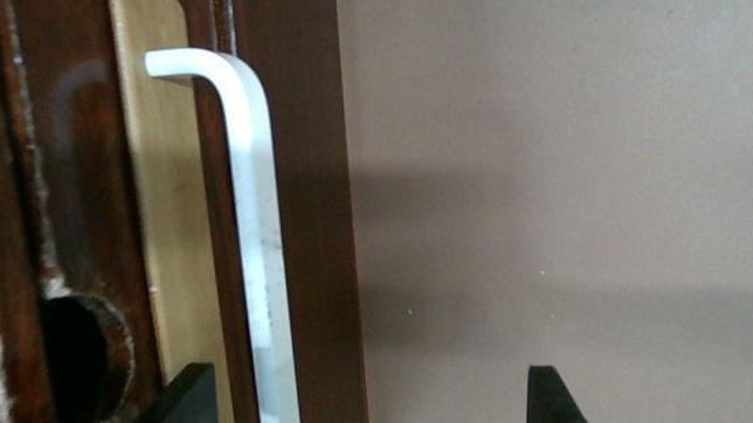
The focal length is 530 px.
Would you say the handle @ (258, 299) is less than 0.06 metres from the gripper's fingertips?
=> Yep
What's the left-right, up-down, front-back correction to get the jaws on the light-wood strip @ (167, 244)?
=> 0.060 metres to the left, 0.048 metres up, 0.004 metres back
